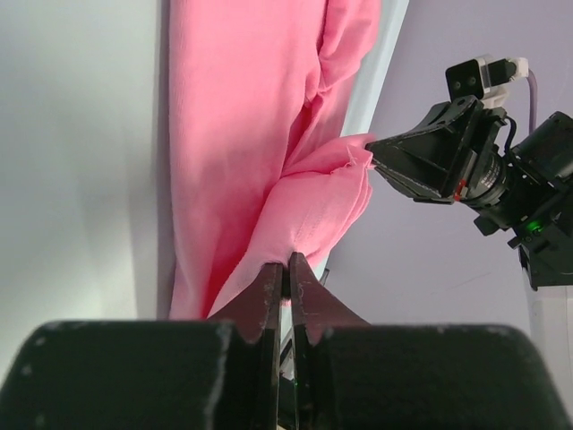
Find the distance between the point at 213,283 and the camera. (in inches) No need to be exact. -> 7
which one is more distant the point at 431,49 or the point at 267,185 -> point at 431,49
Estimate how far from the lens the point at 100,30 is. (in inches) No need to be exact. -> 4
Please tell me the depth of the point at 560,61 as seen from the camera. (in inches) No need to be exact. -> 20
